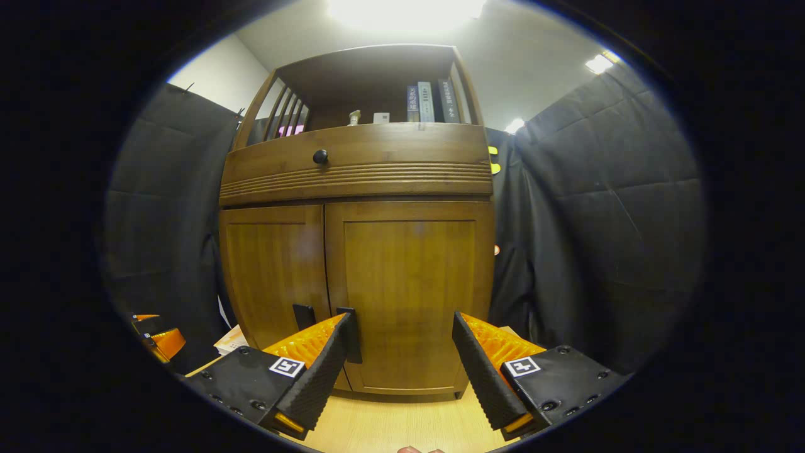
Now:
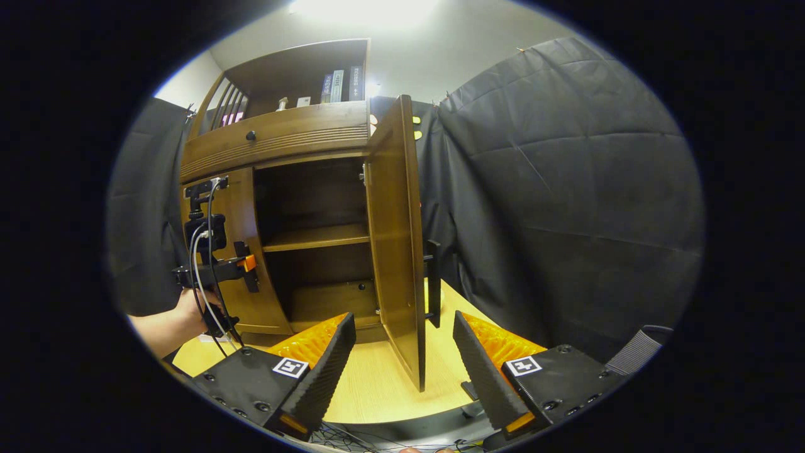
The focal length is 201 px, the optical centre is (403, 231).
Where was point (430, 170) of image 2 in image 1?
[509, 210]
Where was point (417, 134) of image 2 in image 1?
[495, 168]
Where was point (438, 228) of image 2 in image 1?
[512, 274]
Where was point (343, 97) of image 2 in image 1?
[437, 116]
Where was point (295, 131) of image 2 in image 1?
[381, 158]
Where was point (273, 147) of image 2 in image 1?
[352, 179]
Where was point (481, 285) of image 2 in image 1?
[550, 335]
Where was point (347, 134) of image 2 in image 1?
[464, 173]
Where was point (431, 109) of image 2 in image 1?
[506, 138]
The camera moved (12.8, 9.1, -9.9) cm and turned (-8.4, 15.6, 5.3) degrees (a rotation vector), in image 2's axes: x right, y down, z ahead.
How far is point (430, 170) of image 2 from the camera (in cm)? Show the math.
In image 1: (509, 210)
Lens distortion: too large to triangulate
Depth ~ 127.0 cm
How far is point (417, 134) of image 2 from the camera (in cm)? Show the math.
In image 1: (495, 168)
Lens distortion: too large to triangulate
Depth ~ 123.0 cm
